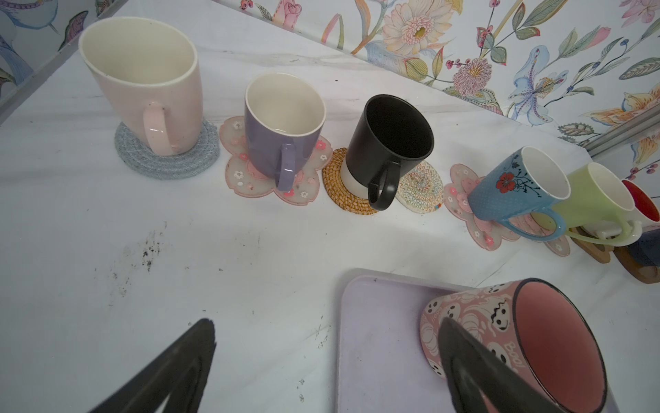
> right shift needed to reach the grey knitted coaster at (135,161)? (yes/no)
No
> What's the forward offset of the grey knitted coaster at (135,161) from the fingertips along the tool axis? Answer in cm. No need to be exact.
19cm
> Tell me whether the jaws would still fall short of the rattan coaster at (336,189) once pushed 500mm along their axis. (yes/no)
No
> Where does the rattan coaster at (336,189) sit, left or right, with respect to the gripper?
Right
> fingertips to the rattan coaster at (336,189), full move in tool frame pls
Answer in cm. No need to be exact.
Right: 2cm, down: 4cm and forward: 23cm
